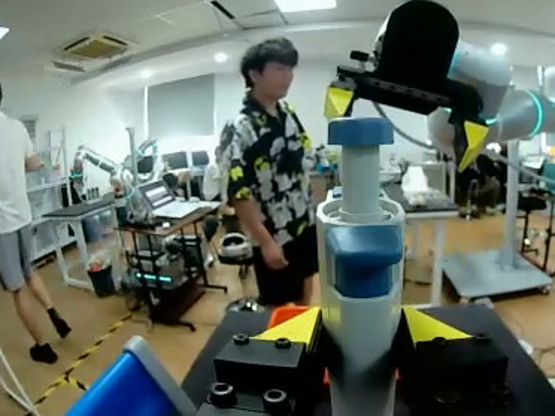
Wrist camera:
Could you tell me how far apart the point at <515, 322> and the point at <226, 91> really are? 213.9 in
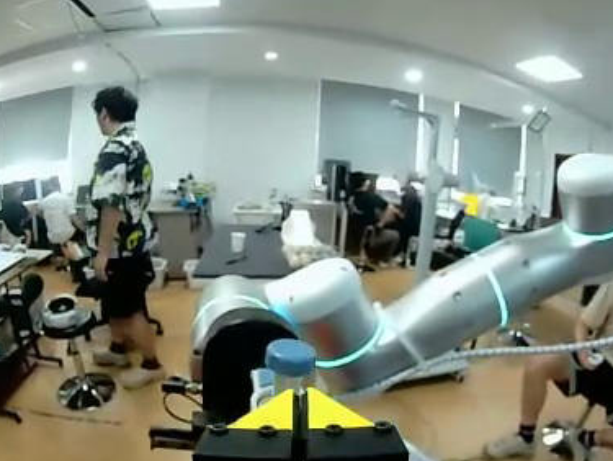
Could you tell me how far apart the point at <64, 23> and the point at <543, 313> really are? 215.0 in
